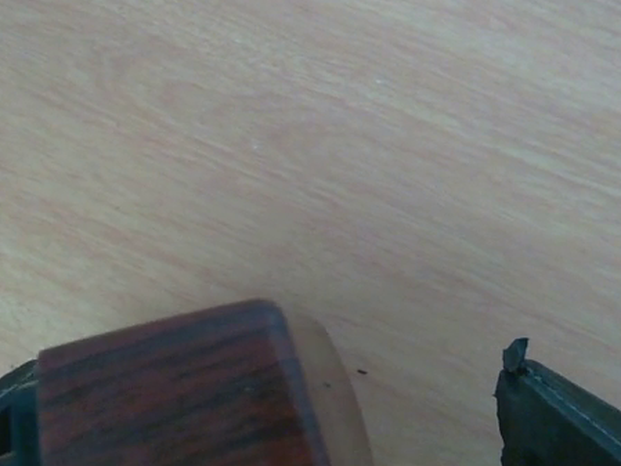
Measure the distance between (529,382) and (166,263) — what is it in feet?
0.637

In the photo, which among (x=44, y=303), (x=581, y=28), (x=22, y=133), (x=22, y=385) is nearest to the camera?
(x=22, y=385)

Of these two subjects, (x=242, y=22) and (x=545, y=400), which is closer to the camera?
(x=545, y=400)

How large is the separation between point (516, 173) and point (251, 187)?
0.469ft

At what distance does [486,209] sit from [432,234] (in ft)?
0.111

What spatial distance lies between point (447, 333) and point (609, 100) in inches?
7.06

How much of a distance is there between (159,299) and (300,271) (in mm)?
67

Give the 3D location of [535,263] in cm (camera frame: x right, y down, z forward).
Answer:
(11.3, 1.5, 28.0)

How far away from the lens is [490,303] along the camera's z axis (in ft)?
0.882

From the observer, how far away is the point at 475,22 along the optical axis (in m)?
0.331

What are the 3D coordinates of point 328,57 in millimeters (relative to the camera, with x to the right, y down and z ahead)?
(10, -100, 306)

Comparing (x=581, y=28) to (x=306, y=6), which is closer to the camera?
(x=306, y=6)

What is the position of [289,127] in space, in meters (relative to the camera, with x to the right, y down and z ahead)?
(-0.011, -0.056, 0.287)

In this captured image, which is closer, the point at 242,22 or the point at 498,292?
the point at 498,292

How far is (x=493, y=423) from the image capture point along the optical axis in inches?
9.82

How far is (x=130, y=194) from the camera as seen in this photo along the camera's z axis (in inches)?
10.29

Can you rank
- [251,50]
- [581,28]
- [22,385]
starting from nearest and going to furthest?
1. [22,385]
2. [251,50]
3. [581,28]

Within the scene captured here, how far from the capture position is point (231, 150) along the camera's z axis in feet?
0.910

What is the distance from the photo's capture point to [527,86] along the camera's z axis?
0.319 metres

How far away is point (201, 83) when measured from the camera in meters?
0.288

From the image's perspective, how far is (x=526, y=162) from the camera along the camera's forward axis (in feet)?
0.985

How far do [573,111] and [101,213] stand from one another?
0.873 feet

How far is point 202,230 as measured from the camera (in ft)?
0.855
